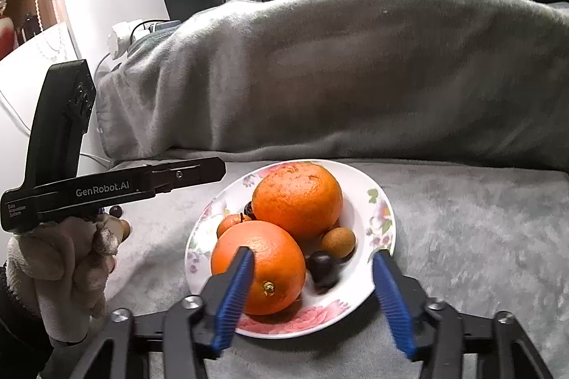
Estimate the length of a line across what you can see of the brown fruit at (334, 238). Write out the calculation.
Real size ~ 2.4 cm
Opposite edges: (325, 233), (353, 248)
Size in the image = sqrt((353 - 325)**2 + (248 - 233)**2) = 32 px
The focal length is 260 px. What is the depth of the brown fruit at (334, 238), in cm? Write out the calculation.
Distance from the camera = focal length * real size / size in the image = 260 * 2.4 / 32 = 19.5 cm
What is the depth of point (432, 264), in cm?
18.0
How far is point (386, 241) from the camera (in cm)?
17.6
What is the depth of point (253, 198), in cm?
20.5
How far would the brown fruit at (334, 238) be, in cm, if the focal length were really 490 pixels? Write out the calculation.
Distance from the camera = focal length * real size / size in the image = 490 * 2.4 / 32 = 36.8 cm
